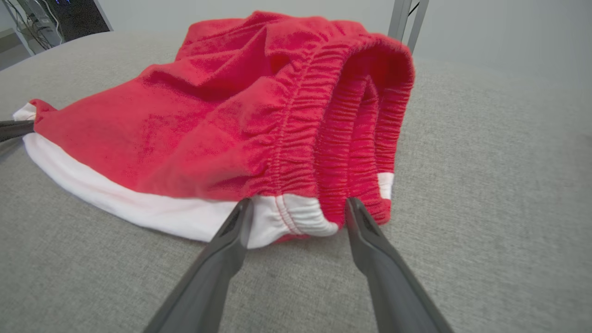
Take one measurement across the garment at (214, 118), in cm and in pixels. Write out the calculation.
Physical size ~ 13.2 cm
Edge pixels: (198, 239), (229, 19)
Size in pixels = sqrt((229 - 198)**2 + (239 - 19)**2) = 222 px
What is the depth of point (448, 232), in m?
0.117
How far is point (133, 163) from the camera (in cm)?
13.6
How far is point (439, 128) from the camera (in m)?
0.171
